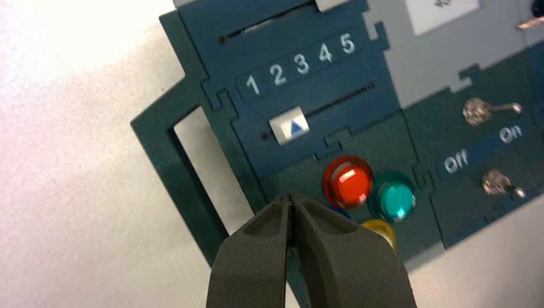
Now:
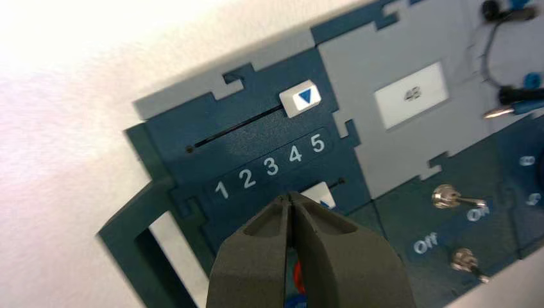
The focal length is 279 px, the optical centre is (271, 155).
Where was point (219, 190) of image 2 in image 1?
[250, 84]
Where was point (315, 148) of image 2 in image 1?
[345, 48]
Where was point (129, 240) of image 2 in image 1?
[161, 131]
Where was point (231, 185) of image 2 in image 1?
[262, 81]
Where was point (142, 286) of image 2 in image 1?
[173, 181]
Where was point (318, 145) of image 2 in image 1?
[348, 46]
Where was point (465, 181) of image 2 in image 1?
[496, 97]
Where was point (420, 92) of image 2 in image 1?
[450, 0]
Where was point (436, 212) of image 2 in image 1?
[467, 129]
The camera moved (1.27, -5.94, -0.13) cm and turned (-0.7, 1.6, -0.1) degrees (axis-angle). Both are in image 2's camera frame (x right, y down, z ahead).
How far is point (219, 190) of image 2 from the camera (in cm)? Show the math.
Same point in image 1: (250, 84)
Lens distortion: small
Corrected for the turn = (250, 84) rotated by (0.7, -1.6, 0.1) degrees = (242, 80)
Shift in y = 80 − 190 = -110 px
Pixels from centre = 80 − 155 = -75 px
Depth = (focal length × move down − pixels from centre × move ahead) / shift = (279 × (-5.94) − (-75) × (-0.13)) / (-110) = (-1657.26 − 9.75) / (-110) = -1667.01 / (-110) = 15.2 cm
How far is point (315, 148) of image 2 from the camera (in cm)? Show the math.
Same point in image 1: (345, 48)
Lens distortion: small
Corrected for the turn = (345, 48) rotated by (0.7, -1.6, 0.1) degrees = (337, 45)
Shift in y = 45 − 148 = -103 px
Pixels from centre = 45 − 155 = -110 px
Depth = (focal length × move down − pixels from centre × move ahead) / shift = (279 × (-5.94) − (-110) × (-0.13)) / (-103) = (-1657.26 − 14.3) / (-103) = -1671.56 / (-103) = 16.2 cm
